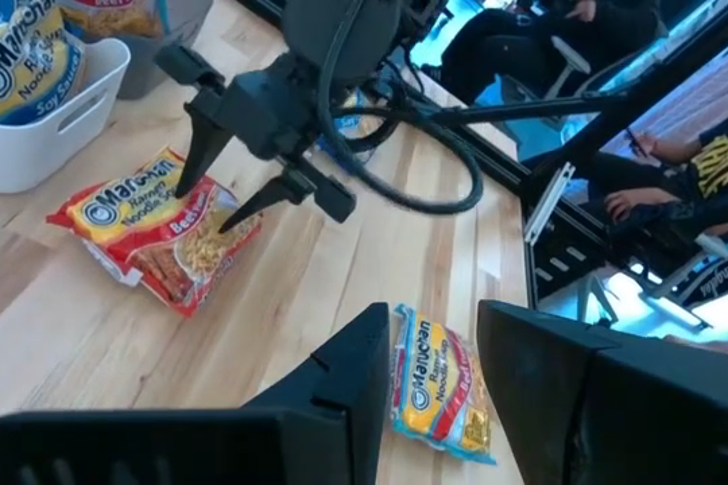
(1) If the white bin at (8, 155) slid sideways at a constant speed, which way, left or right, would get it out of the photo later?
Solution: right
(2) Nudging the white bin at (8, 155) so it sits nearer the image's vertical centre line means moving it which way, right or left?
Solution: right
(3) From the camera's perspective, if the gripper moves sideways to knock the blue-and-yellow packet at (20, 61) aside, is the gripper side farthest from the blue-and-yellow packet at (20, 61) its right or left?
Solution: right
